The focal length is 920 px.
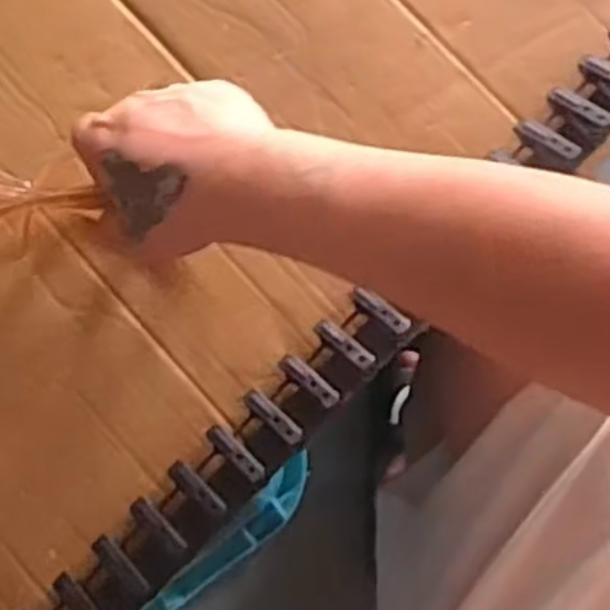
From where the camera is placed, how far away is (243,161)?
0.395m

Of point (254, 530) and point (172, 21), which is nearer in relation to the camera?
point (172, 21)

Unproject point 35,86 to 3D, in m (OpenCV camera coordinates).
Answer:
(-0.161, -0.130, 0.548)

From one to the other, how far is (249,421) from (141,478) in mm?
65

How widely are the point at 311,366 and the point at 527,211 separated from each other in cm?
19.4

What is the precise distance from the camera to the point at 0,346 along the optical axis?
0.517m

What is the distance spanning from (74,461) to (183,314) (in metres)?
0.100

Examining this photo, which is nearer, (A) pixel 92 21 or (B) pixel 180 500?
(B) pixel 180 500

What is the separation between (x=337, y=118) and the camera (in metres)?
0.541

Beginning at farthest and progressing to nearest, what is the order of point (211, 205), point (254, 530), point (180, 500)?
point (254, 530), point (180, 500), point (211, 205)

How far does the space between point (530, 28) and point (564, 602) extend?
0.339 m

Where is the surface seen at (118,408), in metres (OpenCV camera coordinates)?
(-0.104, 0.058, 0.510)

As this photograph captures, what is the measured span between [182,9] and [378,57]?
122mm

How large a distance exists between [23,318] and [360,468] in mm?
464

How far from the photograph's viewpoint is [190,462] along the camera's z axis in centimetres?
50.4

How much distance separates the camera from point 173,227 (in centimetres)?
42.3

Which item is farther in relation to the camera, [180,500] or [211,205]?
[180,500]

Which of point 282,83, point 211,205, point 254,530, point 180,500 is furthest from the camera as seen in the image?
point 254,530

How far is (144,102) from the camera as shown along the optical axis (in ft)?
1.449

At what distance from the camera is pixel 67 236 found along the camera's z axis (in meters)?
0.528

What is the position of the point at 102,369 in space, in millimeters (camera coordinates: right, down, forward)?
(-113, 36, 515)

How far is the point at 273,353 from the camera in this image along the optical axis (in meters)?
0.521

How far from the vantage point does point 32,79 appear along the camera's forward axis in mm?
548
